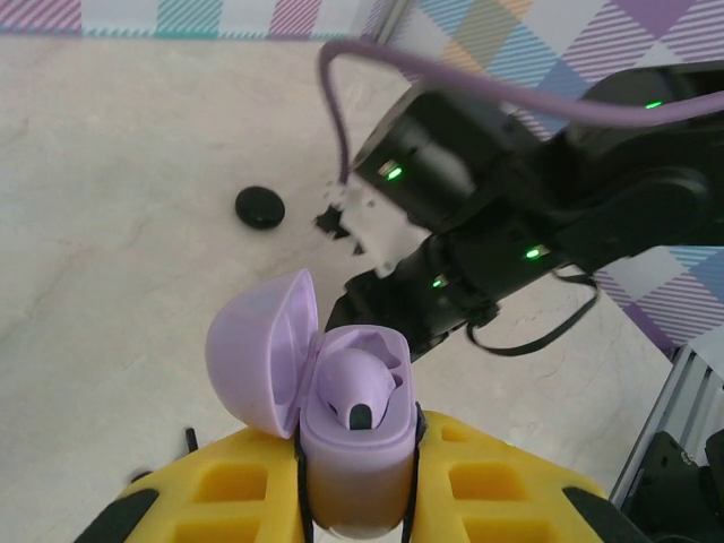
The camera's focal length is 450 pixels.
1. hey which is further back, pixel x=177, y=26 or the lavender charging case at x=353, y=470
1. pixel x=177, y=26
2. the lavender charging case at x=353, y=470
1
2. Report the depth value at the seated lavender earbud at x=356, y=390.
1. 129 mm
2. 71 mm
2
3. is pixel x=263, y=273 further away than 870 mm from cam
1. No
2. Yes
1
